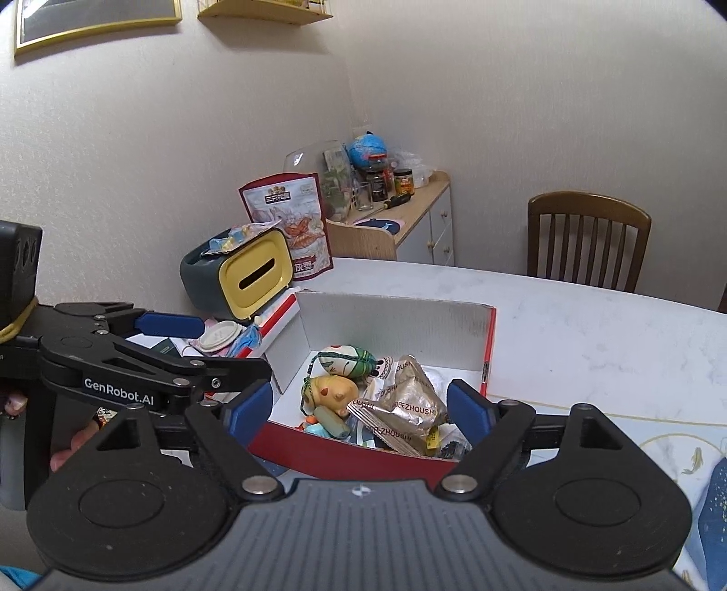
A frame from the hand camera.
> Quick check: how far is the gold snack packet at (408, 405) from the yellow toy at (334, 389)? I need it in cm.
Straight line: 11.0 centimeters.
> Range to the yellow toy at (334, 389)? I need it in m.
Around 0.394 meters.
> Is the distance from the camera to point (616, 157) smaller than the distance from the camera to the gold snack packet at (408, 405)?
no
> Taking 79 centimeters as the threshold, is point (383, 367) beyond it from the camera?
no
